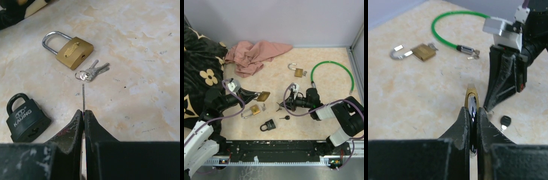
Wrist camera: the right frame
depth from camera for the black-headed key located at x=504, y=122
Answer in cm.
Estimated at 39.6 cm.
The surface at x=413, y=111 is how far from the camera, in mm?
The surface at x=413, y=111 sits about 412 mm away.
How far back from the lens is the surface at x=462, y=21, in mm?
694 mm, roughly.
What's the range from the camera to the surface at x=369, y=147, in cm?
Its depth is about 3.5 cm.
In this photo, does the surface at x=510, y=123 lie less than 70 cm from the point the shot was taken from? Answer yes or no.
Yes
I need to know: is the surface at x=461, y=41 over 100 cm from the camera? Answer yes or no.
No
